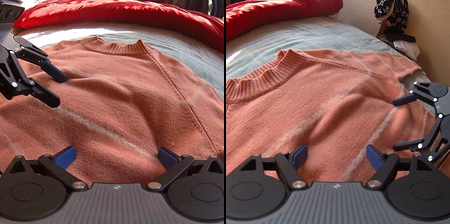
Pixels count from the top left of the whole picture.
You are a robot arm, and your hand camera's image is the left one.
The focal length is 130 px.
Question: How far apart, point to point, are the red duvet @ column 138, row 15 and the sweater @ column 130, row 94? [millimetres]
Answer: ~471 mm.

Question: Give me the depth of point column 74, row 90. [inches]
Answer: ~7.6 in.

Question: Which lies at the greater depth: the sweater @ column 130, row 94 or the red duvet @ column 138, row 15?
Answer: The red duvet.

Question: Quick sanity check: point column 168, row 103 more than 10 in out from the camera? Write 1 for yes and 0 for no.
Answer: 0

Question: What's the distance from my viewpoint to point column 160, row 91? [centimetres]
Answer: ~17.8 cm.

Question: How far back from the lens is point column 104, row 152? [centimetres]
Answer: ~13.6 cm.

